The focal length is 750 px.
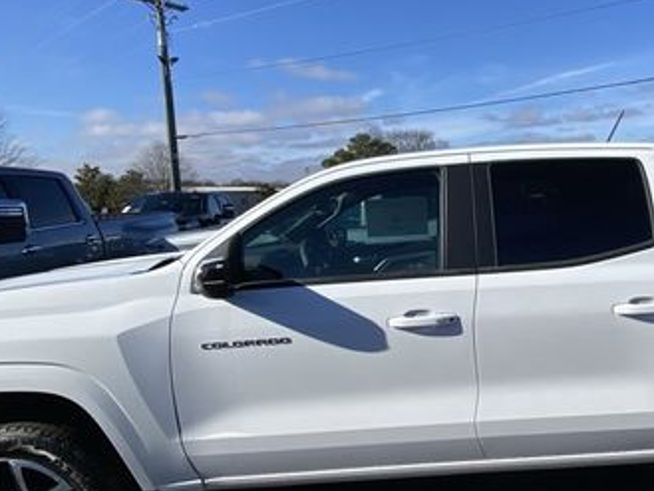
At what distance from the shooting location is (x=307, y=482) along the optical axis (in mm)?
3333

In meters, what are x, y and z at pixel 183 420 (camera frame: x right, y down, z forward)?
(-0.58, 0.73, 3.29)

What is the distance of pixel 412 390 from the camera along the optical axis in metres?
3.18

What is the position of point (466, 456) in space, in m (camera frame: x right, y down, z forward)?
(0.61, 0.92, 3.23)

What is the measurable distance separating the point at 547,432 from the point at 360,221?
1.23m

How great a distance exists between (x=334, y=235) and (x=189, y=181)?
70.7 meters

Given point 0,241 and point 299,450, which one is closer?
point 299,450

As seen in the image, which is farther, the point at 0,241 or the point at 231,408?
the point at 0,241

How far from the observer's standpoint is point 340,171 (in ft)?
11.1

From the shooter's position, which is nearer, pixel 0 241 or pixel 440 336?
pixel 440 336

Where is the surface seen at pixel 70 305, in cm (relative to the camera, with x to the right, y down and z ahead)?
(-105, 25, 337)

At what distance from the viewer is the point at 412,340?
123 inches

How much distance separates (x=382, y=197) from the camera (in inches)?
133

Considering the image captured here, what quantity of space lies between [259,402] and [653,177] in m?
1.99

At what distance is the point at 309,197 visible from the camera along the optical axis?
3341 mm

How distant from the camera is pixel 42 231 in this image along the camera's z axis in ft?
22.0

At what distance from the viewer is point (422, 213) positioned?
3350 millimetres

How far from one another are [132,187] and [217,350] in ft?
158

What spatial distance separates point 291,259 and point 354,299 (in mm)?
346

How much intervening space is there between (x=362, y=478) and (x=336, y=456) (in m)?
0.17

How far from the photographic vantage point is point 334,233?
3342 millimetres
